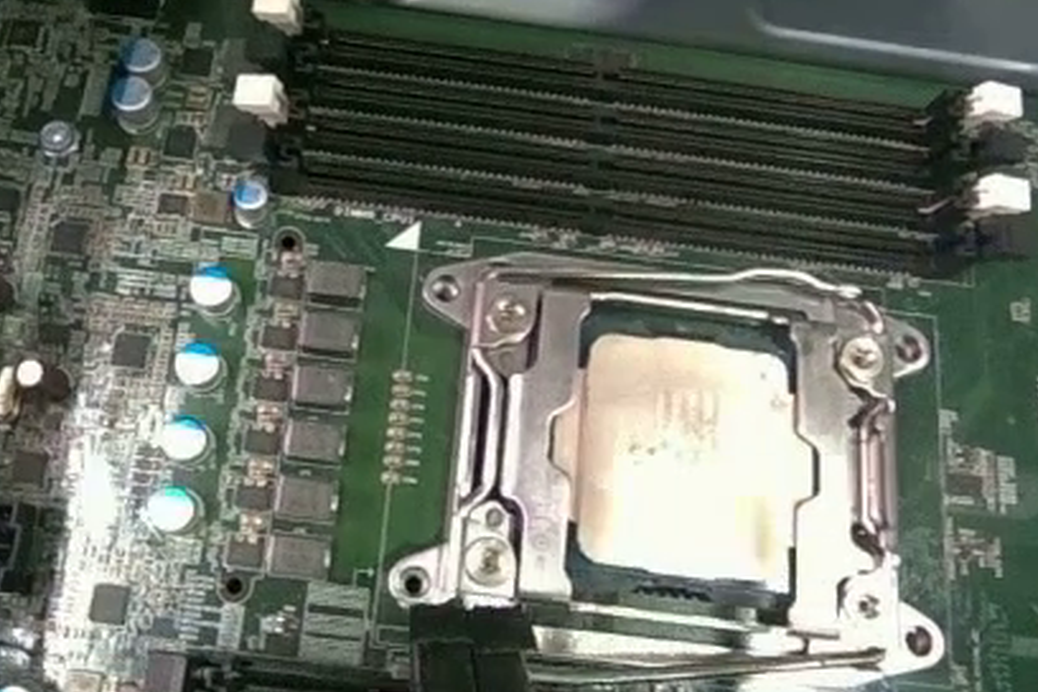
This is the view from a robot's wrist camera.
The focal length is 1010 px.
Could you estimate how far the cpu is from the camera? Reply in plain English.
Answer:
The cpu appears at a camera distance of 0.188 m.
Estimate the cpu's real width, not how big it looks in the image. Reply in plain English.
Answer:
The real-world width of the cpu is close to 0.049 m.
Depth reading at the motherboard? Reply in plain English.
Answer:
The camera depth at the motherboard is 0.200 m.
